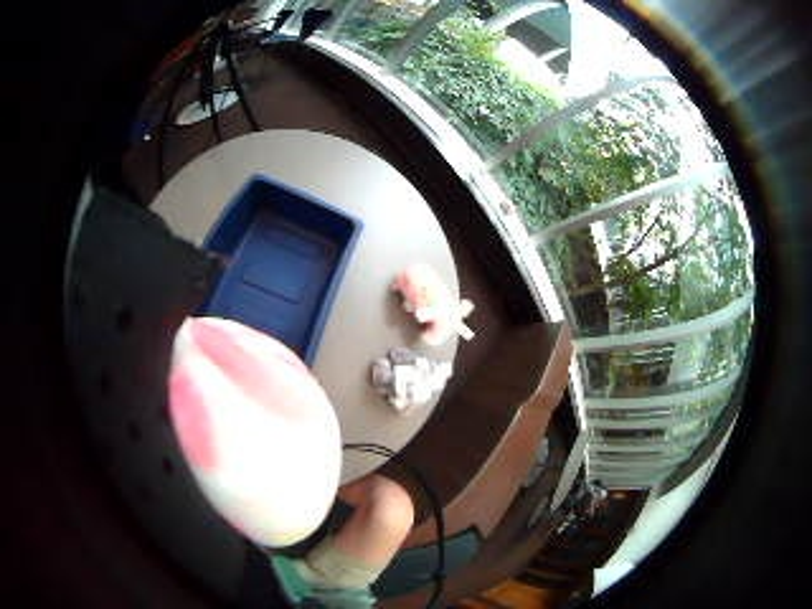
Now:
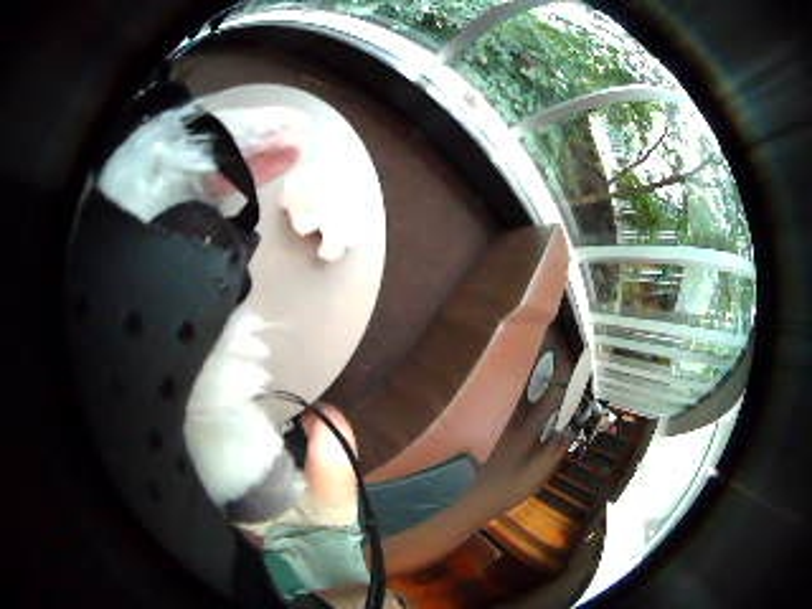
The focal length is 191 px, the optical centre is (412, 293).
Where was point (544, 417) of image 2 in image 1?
[537, 499]
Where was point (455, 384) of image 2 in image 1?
[476, 463]
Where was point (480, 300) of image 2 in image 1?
[499, 387]
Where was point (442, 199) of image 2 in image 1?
[470, 293]
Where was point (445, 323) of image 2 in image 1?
[464, 406]
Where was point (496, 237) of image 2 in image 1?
[508, 331]
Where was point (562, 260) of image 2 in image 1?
[566, 352]
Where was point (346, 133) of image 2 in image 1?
[438, 238]
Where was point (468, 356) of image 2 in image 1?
[490, 436]
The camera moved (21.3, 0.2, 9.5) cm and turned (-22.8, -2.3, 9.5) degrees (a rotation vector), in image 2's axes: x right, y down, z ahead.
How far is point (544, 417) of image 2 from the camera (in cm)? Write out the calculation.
Same point in image 1: (537, 499)
Lens distortion: too large to triangulate
Depth by eye ≈ 210.8 cm
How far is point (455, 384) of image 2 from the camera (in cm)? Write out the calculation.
Same point in image 1: (476, 463)
Lens distortion: too large to triangulate
Depth by eye ≈ 65.3 cm
